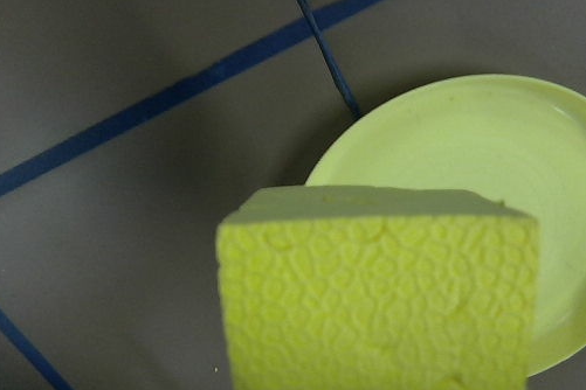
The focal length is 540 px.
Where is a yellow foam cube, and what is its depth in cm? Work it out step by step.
Pixel: (378, 304)
Opposite edges: (223, 317), (531, 317)
Span in the image = 531 - 223 = 308 px
Real span ~ 6.2 cm
Distance = focal length * real span / span in the image = 540 * 6.2 / 308 = 10.9 cm
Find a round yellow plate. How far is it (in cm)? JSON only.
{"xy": [524, 143], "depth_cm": 27.3}
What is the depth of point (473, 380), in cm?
11.1
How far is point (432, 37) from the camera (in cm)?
25.8
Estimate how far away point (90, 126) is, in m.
0.275
